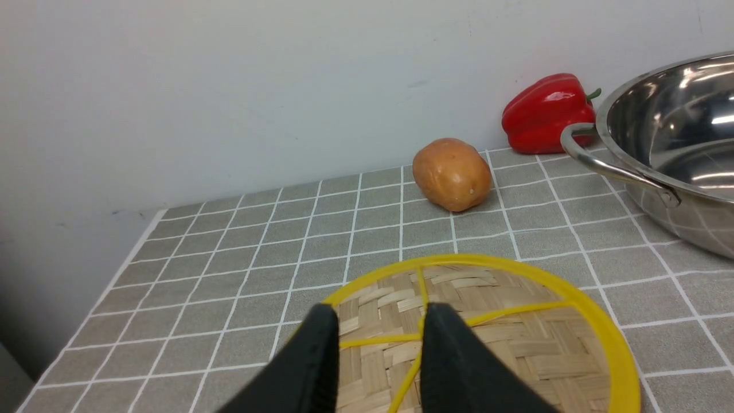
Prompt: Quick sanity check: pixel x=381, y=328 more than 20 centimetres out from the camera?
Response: yes

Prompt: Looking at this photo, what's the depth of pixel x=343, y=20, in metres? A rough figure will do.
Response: 0.49 metres

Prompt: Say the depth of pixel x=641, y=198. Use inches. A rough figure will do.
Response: 14 inches

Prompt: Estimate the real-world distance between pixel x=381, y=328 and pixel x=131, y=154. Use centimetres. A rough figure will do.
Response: 39 centimetres

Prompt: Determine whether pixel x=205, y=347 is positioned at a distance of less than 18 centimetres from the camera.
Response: no

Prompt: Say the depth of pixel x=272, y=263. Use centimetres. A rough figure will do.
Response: 46 centimetres

